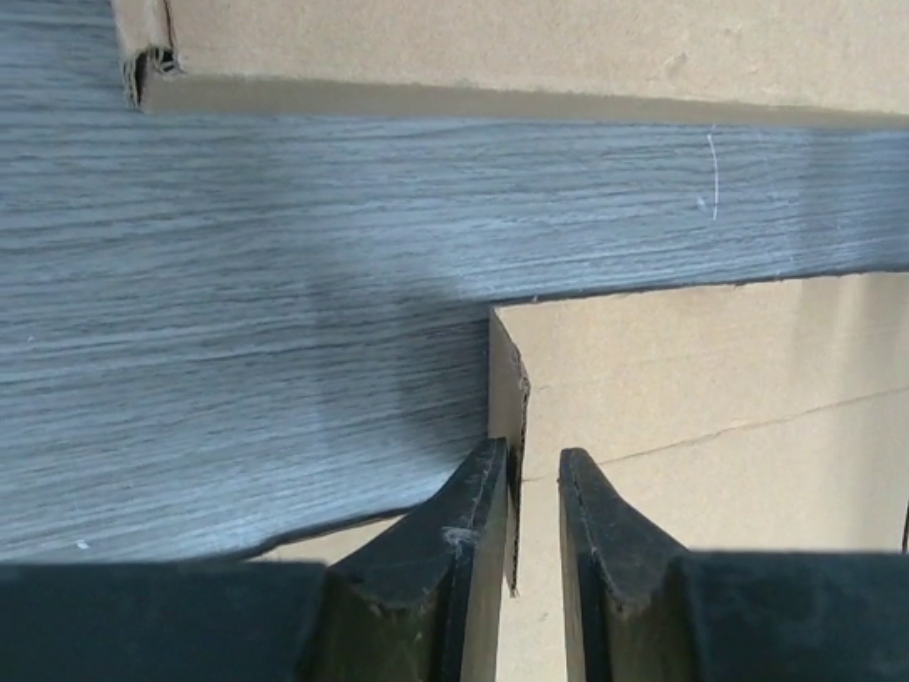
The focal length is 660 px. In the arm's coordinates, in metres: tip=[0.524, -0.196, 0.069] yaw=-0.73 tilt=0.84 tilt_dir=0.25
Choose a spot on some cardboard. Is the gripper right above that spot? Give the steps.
Cardboard: at (670, 44)
Going straight down, the gripper lands at: (435, 397)
Error right in the picture: about 0.026 m
Error up in the picture: about 0.086 m
Picture right, in the arm's axes = (cos(yaw), sin(yaw)) = (cos(-0.73), sin(-0.73)) = (0.745, -0.667)
Picture up, in the arm's axes = (-sin(yaw), cos(yaw)) = (0.667, 0.745)
Move = error right * picture right + error up * picture up = 0.026 * (0.745, -0.667) + 0.086 * (0.667, 0.745) = (0.077, 0.047) m
New position = tip + move = (0.524, -0.196) + (0.077, 0.047) = (0.601, -0.149) m
Distance to move = sqrt(0.077^2 + 0.047^2) = 0.090 m
Lined up (within 0.02 m)? 0.090 >= 0.02, so no
